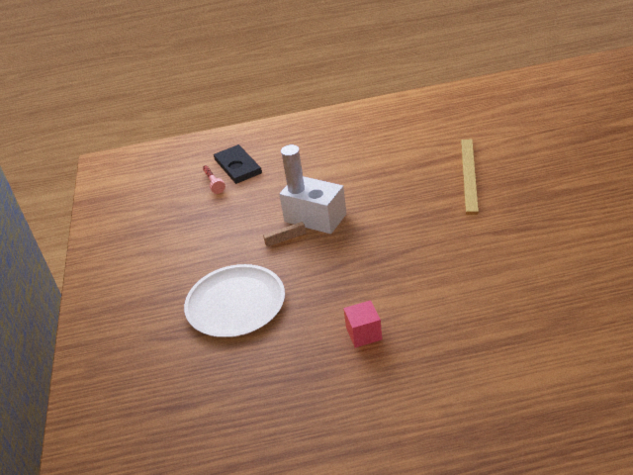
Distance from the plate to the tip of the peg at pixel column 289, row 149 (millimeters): 67 mm
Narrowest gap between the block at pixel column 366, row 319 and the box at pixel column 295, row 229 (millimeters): 195 mm
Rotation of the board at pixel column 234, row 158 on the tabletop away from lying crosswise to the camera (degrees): 61 deg
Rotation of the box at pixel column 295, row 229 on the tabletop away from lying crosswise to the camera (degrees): 22 deg
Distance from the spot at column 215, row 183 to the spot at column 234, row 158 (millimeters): 83 mm
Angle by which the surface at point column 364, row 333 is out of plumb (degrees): 0 deg
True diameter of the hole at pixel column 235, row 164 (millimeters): 24 mm
